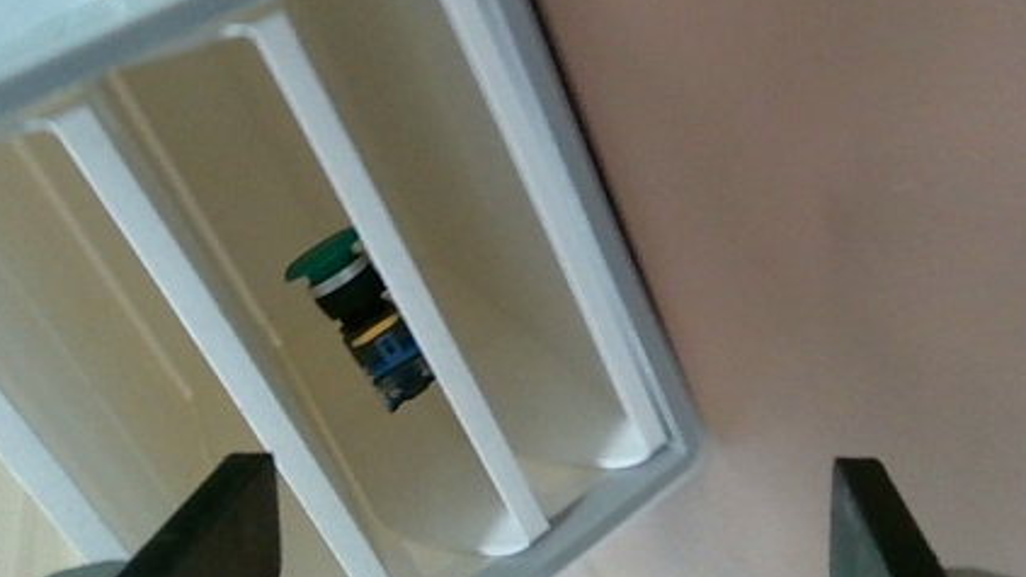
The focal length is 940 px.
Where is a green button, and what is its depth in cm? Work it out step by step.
Location: (345, 316)
Edges: (314, 245), (415, 397)
Size in pixels = √((415 - 314)² + (397 - 245)²) = 182 px
Actual size ≈ 8.2 cm
Depth = focal length × actual size / size in pixels = 940 × 8.2 / 182 = 42.4 cm
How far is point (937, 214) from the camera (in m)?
0.221
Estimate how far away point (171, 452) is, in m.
0.448
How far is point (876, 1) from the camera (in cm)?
20.3
